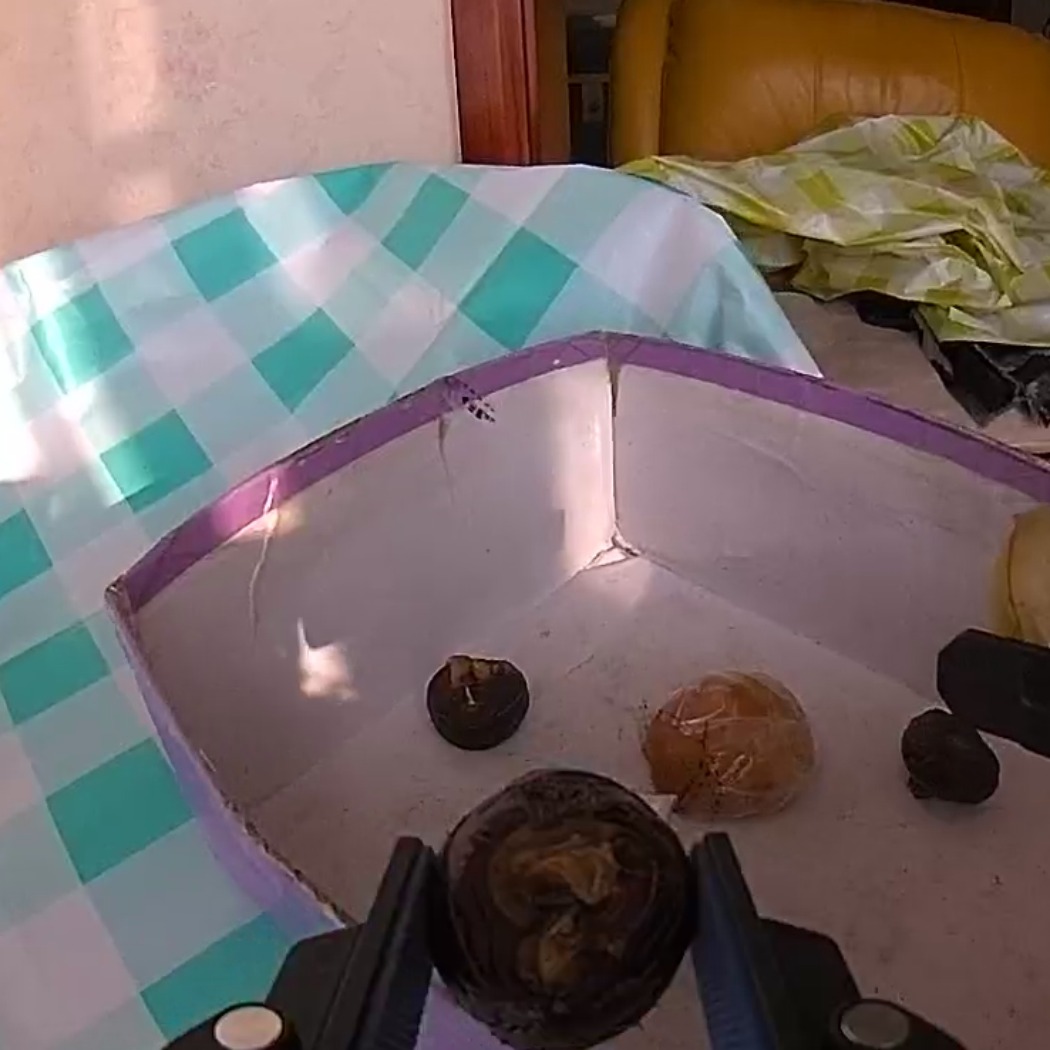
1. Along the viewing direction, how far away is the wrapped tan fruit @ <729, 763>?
Approx. 0.294 metres.
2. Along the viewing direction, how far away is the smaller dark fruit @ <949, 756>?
Approx. 0.294 metres.
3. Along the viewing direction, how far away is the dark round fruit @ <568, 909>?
Approx. 0.103 metres.
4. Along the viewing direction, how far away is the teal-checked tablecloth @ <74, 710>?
Approx. 0.359 metres.
